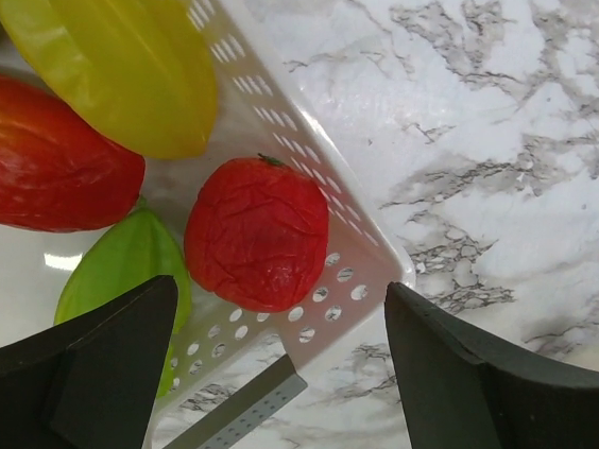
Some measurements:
What's the camera-distance offset of the point at (446, 18) beyond the point at (115, 209)?
[a] 3.2 in
[b] 1.2 in
[c] 5.3 in
[d] 1.9 in
=> d
What's the depth to the point at (427, 145)?
[a] 19.2 in
[b] 13.6 in
[c] 9.6 in
=> c
What depth would a depth sensor at the camera report for the point at (19, 155)?
[a] 10.3 in
[b] 5.7 in
=> b
Which of the point at (542, 103) and the point at (396, 20) is at the front, depth-wise?
[a] the point at (396, 20)
[b] the point at (542, 103)
=> a
So how far away from us is the point at (517, 75) in this picture?
[a] 9.7 in
[b] 16.9 in
[c] 52.2 in
[d] 29.7 in
=> a
